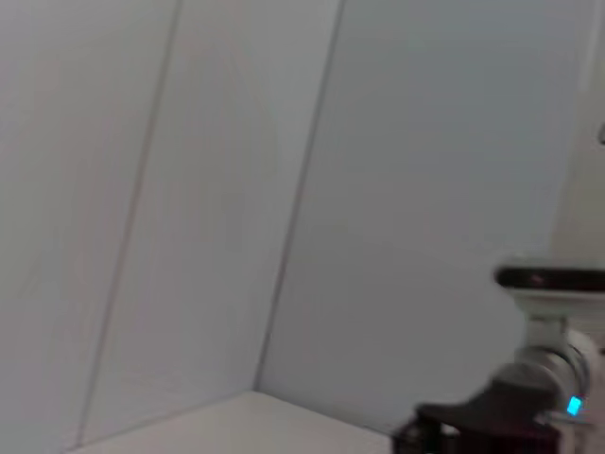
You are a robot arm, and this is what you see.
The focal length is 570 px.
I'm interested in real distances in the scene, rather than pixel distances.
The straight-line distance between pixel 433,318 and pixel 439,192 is 198 millimetres.
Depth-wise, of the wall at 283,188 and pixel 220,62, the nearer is pixel 220,62.
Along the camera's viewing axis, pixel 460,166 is 906 millimetres out.
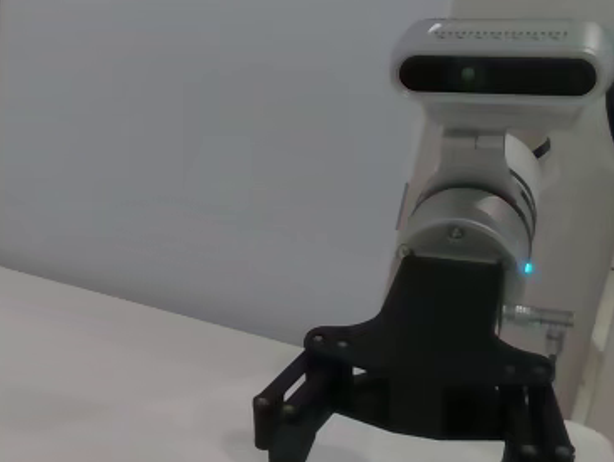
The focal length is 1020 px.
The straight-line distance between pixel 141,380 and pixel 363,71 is 340 millimetres.
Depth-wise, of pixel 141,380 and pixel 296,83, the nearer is pixel 141,380.
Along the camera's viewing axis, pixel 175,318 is 914 millimetres out.
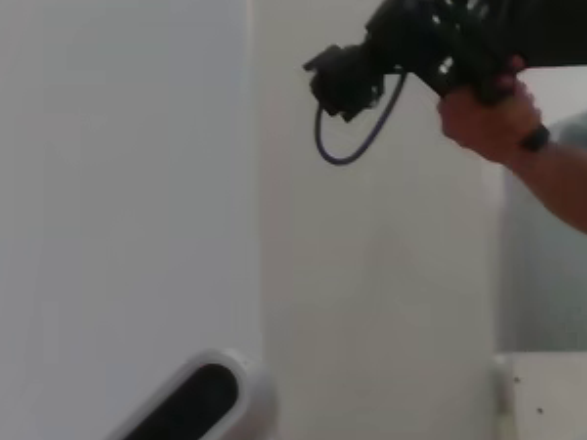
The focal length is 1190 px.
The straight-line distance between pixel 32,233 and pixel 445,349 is 1039 millimetres.
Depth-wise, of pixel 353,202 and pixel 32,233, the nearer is pixel 32,233.
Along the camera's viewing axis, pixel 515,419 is 1720 millimetres out.
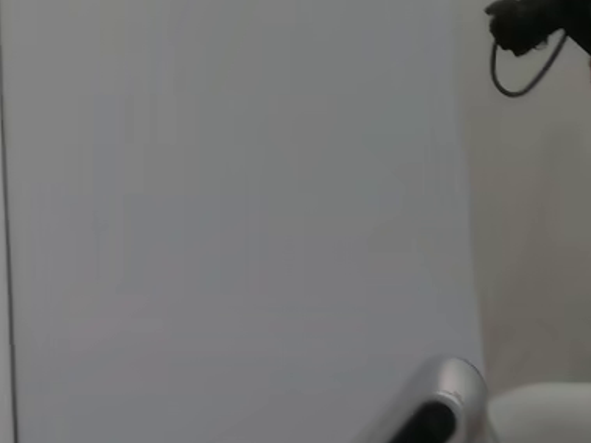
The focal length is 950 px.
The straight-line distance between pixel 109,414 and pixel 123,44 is 324 millimetres.
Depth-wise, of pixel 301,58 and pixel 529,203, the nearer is pixel 301,58.
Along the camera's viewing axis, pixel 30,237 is 859 millimetres out.
